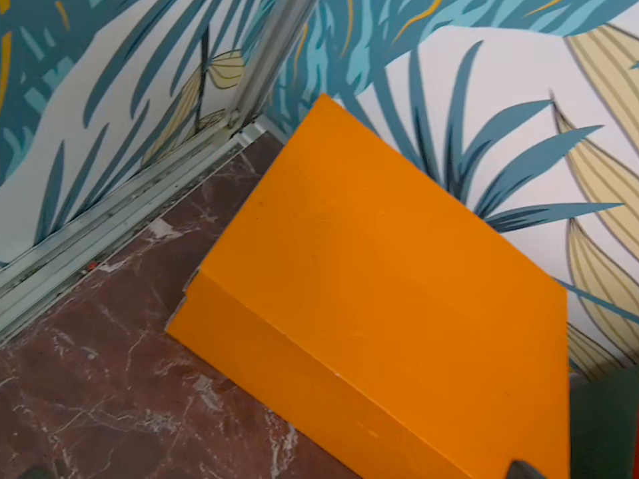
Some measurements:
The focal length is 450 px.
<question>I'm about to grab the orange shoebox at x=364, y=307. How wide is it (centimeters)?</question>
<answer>33.4</answer>
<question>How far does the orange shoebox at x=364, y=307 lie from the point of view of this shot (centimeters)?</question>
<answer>35.7</answer>
